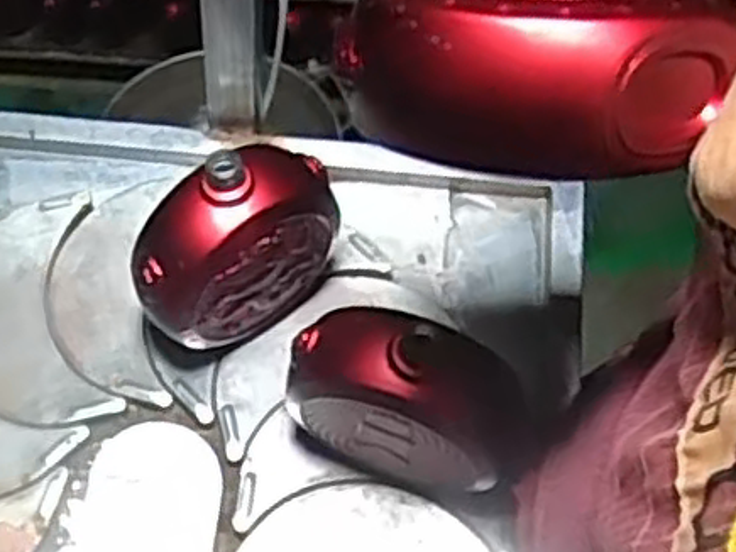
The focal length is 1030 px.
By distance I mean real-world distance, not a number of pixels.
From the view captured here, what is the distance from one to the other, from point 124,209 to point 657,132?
0.475m

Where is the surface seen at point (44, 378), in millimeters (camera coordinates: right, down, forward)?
(-223, 71, 689)

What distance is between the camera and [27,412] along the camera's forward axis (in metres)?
0.678

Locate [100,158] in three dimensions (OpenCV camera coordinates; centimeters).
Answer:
(-20.6, -9.1, 77.8)

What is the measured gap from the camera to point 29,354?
698 mm

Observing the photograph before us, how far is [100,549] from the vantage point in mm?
650

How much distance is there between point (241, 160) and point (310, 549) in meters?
0.250

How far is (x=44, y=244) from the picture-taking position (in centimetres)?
73.4

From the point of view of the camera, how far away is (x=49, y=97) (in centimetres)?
168.5

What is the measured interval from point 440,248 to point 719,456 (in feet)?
1.647

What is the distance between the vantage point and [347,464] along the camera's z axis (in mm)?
676

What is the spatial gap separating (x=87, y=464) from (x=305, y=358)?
185 mm

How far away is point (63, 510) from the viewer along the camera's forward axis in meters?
0.651

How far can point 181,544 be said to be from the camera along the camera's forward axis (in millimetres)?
652

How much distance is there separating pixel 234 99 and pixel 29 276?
7.84 inches

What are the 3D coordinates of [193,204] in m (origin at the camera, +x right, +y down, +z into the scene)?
(-0.104, -0.043, 0.609)

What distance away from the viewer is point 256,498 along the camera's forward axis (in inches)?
25.96

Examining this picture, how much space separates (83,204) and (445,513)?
13.46 inches
